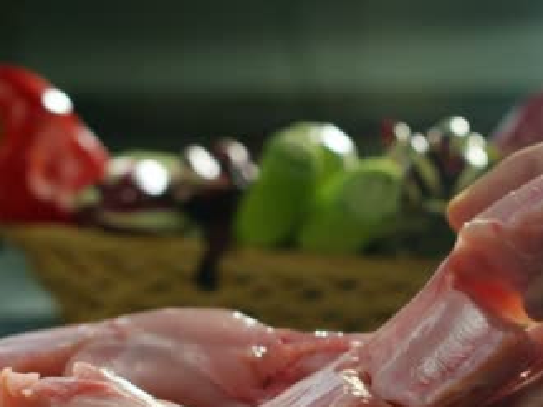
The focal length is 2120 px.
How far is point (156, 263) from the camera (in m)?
0.931
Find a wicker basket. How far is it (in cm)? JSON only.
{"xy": [240, 278], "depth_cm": 91.6}
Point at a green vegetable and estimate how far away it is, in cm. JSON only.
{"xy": [290, 181], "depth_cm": 91.8}
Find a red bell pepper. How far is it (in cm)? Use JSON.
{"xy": [10, 146], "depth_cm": 107.2}
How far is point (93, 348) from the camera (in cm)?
66.5
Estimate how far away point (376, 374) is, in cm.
60.0
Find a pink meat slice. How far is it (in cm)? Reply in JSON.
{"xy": [136, 354], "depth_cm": 66.1}
